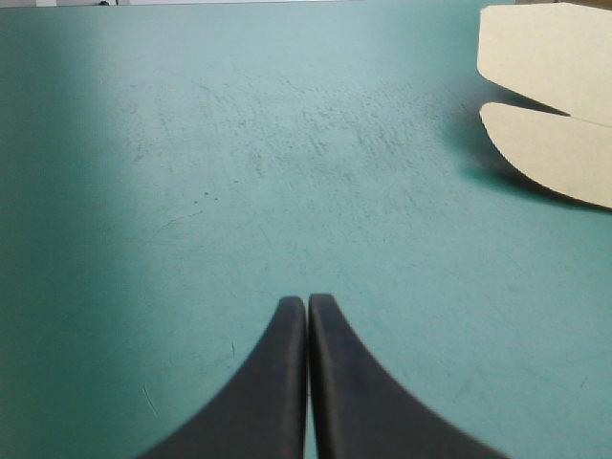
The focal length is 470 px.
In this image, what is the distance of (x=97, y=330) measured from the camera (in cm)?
29.8

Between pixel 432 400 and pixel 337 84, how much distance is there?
1.295ft

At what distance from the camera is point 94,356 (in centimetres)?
28.5

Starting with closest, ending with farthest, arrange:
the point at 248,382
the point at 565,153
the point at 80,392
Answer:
the point at 248,382 → the point at 80,392 → the point at 565,153

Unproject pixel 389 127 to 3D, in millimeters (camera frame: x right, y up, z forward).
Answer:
(94, 85, 510)

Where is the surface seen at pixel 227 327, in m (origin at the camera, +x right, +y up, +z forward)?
(-0.049, -0.079, 0.307)

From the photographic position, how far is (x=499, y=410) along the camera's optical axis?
0.282 metres

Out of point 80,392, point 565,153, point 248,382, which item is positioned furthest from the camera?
point 565,153

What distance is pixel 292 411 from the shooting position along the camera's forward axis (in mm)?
70

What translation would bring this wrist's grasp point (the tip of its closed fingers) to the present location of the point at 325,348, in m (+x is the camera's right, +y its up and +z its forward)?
(0.003, 0.005, -0.031)

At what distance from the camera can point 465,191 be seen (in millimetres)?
438

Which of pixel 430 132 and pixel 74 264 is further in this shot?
pixel 430 132

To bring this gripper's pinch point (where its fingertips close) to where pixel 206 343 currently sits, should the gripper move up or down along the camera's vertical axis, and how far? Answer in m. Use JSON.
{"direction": "down", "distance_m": 0.055}

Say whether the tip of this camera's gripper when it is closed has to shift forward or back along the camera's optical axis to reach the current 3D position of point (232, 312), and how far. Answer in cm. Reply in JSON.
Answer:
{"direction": "forward", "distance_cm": 19.6}

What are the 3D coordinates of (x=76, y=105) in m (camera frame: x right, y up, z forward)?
(-0.231, 0.102, 0.486)

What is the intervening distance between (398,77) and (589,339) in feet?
1.260

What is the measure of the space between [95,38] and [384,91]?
37.0 centimetres

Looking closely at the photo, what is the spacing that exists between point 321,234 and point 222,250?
0.262ft

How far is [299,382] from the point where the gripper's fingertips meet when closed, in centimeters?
3.5

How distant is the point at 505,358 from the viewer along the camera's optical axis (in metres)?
0.309

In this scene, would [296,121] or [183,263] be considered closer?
[183,263]

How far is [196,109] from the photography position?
503 millimetres

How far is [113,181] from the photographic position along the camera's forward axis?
40.4cm

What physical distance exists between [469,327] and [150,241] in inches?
9.35

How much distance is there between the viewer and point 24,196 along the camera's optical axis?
0.381 metres

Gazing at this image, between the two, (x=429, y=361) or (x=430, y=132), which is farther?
(x=430, y=132)

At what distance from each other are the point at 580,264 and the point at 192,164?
33.6 cm
